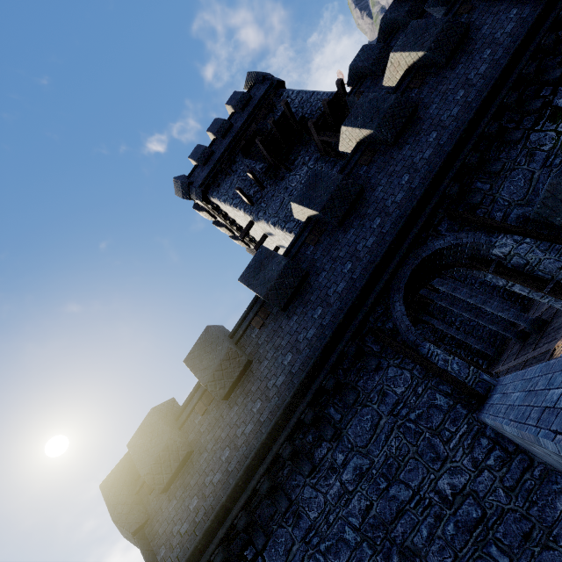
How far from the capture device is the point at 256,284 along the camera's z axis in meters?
8.35

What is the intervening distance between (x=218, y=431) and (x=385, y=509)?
14.6ft

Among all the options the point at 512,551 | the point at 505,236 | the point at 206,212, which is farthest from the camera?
the point at 206,212

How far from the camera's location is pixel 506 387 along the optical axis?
4645mm

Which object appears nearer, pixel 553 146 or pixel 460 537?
pixel 460 537

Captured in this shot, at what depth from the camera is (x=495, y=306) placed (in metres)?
11.9

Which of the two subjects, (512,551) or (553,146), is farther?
(553,146)

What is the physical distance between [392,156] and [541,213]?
13.2 ft

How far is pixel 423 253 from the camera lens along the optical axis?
24.2ft

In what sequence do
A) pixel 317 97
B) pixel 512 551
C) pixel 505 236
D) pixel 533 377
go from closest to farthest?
pixel 533 377, pixel 512 551, pixel 505 236, pixel 317 97

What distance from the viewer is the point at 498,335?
20672 mm

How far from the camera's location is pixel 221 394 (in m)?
7.84

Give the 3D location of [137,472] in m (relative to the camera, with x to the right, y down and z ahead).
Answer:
(-4.38, 5.86, 8.58)

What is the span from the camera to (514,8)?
8.30 meters

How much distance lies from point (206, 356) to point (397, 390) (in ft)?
17.1

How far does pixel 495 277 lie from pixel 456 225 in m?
2.15

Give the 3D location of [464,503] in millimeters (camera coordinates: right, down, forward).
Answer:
(3570, 4320, 5453)

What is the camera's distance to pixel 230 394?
8000 mm

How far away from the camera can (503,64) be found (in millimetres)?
7750

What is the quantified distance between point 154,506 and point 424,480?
7215mm

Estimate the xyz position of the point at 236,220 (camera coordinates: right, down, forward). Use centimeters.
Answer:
(-353, -479, 2239)

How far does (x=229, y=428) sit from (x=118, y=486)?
4095mm

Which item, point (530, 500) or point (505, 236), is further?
point (505, 236)
